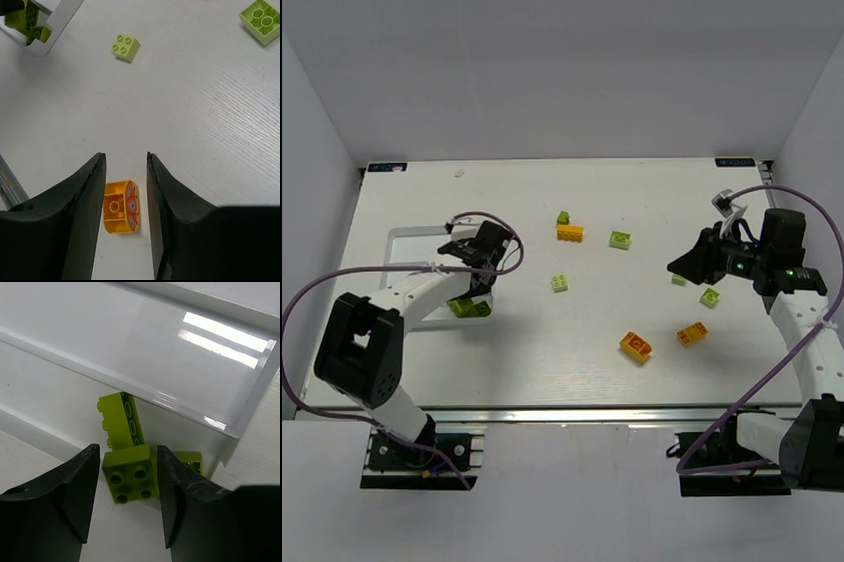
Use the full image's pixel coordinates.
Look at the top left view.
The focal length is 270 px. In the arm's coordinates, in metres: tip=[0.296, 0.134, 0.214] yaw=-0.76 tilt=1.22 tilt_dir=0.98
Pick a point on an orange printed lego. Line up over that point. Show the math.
Orange printed lego: pixel (121, 205)
Going straight down, the gripper lands at: (200, 188)
Error right in the image ≈ -0.089 m
Error up in the image ≈ -0.021 m
Image right, in the arm's axes = (cos(yaw), sin(yaw)) = (cos(-0.76), sin(-0.76)) = (0.725, -0.689)
Image up, in the arm's axes = (-sin(yaw), cos(yaw)) = (0.689, 0.725)
Move = error right * image right + error up * image up = -0.089 * (0.725, -0.689) + (-0.021) * (0.689, 0.725) = (-0.079, 0.046) m
Goal = tip + move = (0.296, 0.134) + (-0.079, 0.046) = (0.217, 0.180) m
Distance to move = sqrt((-0.079)^2 + 0.046^2) = 0.091 m
Already lined up (within 0.02 m)? 0.091 >= 0.02, so no
